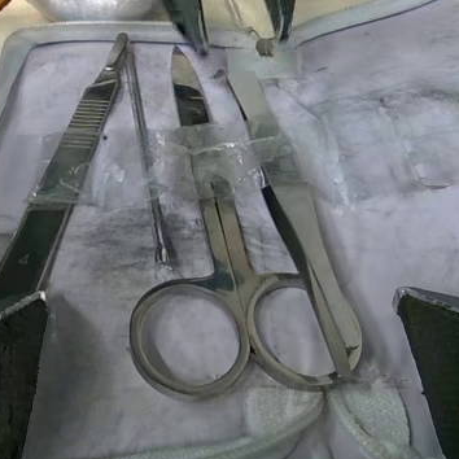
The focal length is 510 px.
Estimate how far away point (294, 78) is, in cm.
15.1
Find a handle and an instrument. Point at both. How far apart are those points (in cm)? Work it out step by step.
Handle: pixel (160, 377), depth ≈ 9.3 cm
Instrument: pixel (234, 285), depth ≈ 10.5 cm
Difference in the image plane ≈ 2.2 cm
Depth difference = 10.5 − 9.3 = 1.2 cm
Distance = √(difference in the image plane² + depth difference²) = √(2.2² + 1.2²) = 2.5 cm
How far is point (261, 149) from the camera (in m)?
0.129
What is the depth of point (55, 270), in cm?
10.8
